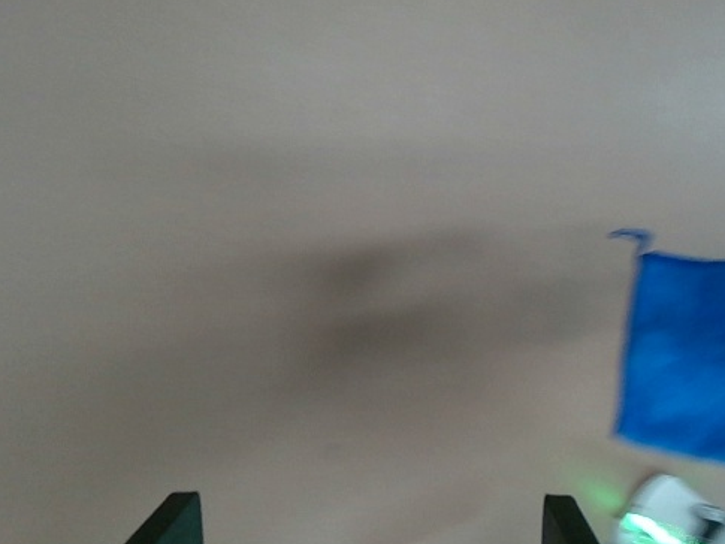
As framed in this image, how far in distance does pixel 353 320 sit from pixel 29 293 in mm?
297

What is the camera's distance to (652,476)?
1029 millimetres

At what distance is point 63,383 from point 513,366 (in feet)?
1.738

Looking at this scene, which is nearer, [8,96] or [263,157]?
[8,96]

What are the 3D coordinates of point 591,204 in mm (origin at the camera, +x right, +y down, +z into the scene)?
(311, -92, 770)

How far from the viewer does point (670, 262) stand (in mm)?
464

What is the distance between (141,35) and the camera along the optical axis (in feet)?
1.554

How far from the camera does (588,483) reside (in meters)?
0.924

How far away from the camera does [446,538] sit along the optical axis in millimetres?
780

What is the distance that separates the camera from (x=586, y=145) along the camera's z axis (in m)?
0.741

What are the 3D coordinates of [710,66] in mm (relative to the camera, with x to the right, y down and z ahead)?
(514, -304, 831)

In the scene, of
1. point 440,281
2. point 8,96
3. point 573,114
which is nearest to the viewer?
point 8,96

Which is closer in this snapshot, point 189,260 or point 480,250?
point 189,260

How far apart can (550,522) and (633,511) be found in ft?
3.436

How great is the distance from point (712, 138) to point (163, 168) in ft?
2.665

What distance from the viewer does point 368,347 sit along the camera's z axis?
2.114ft

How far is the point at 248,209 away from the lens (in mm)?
545

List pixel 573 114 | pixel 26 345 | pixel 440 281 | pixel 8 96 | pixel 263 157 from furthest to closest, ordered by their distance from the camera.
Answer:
pixel 573 114 → pixel 440 281 → pixel 263 157 → pixel 26 345 → pixel 8 96

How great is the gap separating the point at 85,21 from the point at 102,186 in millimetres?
120

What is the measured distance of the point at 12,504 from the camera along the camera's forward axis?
0.501 m

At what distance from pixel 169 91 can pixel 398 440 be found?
453 mm

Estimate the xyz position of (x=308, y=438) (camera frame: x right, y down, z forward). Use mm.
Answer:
(-58, 183, 632)

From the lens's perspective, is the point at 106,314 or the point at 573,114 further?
the point at 573,114
